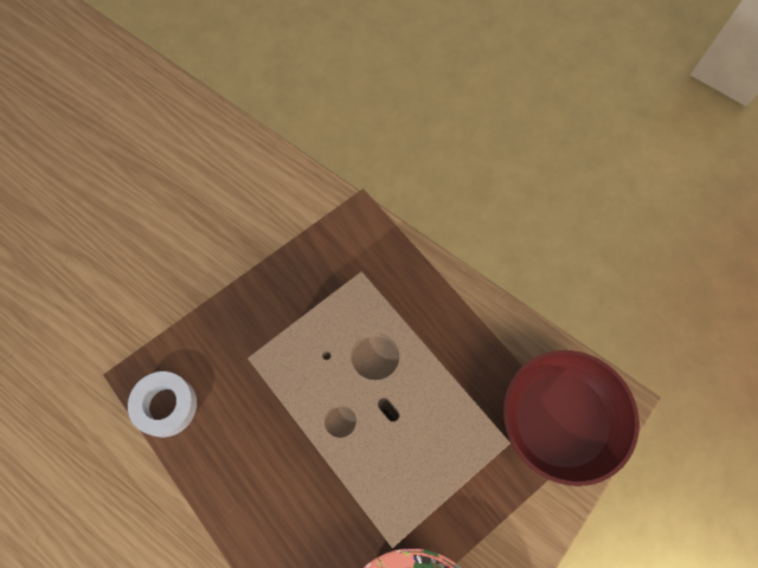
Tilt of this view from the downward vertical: 20°
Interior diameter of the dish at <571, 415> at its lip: 113mm
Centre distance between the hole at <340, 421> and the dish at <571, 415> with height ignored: 204mm
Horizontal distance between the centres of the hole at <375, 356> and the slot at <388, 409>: 48mm
